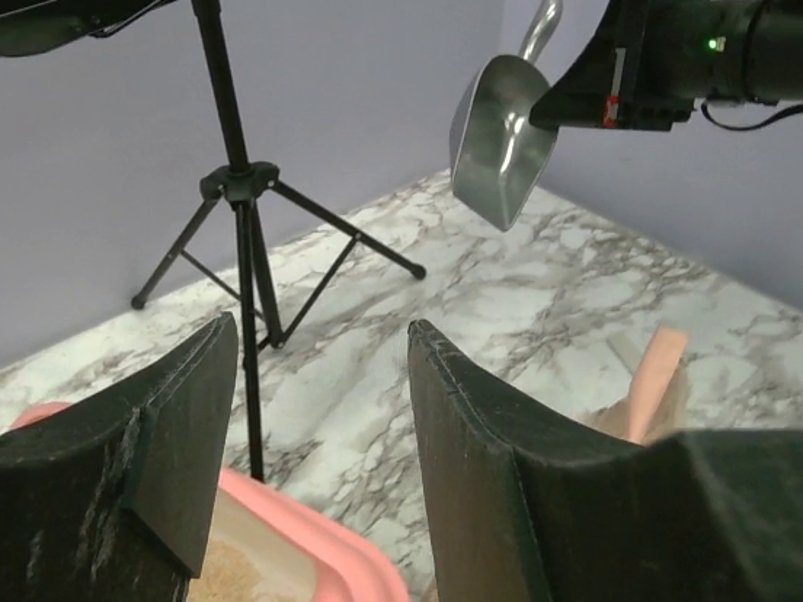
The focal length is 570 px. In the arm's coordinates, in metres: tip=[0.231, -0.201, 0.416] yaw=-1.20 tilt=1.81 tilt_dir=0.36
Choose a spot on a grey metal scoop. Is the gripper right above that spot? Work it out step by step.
Grey metal scoop: at (502, 154)
Spot straight below the gripper: below the picture
Offset right in the picture ~ 0.120 m
Offset up in the picture ~ 0.284 m
Picture right, in the arm's axes = (cos(yaw), sin(yaw)) = (cos(-1.20), sin(-1.20)) = (0.362, -0.932)
Picture up, in the arm's axes = (-sin(yaw), cos(yaw)) = (0.932, 0.362)
Move = offset right * picture right + offset up * picture up = 0.120 * (0.362, -0.932) + 0.284 * (0.932, 0.362) = (0.308, -0.009) m
Goal = tip + move = (0.231, -0.201) + (0.308, -0.009) = (0.539, -0.210) m
Distance to move = sqrt(0.308**2 + (-0.009)**2) = 0.308 m
Lined up (within 0.02 m)? 0.308 >= 0.02, so no
